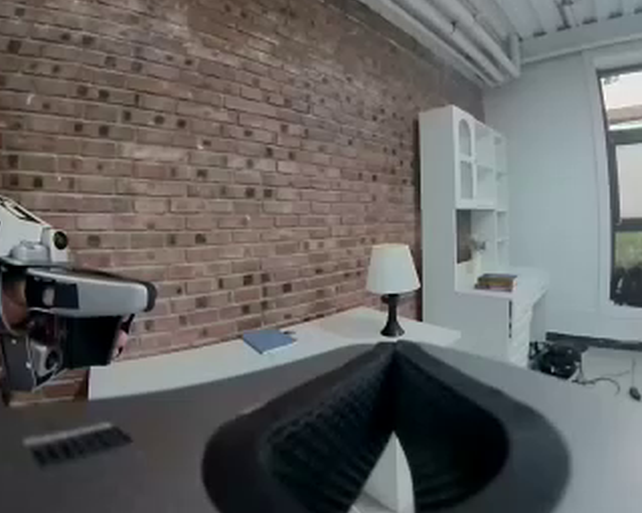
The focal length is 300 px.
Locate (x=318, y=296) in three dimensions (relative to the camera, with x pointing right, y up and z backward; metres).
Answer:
(-0.012, -0.196, -1.518)

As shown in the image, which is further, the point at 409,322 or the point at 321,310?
the point at 321,310

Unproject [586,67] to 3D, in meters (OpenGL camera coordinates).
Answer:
(2.289, 1.610, -1.663)

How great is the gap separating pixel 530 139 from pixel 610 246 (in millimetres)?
1224

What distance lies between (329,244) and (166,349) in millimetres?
837

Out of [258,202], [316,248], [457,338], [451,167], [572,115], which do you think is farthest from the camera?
[572,115]

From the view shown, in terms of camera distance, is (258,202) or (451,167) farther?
(451,167)

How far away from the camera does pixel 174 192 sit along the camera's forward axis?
108.0 cm

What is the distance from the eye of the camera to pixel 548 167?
2.135 metres

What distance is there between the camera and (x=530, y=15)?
1.627m

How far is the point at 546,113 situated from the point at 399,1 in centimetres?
175.9

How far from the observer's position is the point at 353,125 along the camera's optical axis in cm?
153.0

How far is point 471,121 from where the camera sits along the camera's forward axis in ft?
5.697

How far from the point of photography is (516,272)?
6.805 feet

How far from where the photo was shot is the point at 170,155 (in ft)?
3.441

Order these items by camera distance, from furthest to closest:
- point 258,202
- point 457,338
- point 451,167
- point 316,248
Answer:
1. point 451,167
2. point 316,248
3. point 258,202
4. point 457,338

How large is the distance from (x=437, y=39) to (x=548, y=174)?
1.569 m

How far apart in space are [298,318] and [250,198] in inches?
23.34

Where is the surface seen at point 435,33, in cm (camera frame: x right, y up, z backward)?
(75.8, 157.8, -167.0)

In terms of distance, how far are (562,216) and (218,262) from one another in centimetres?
266.4

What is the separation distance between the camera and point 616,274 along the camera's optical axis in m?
1.937

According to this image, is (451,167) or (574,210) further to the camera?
(574,210)

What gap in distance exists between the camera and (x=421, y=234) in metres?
1.984
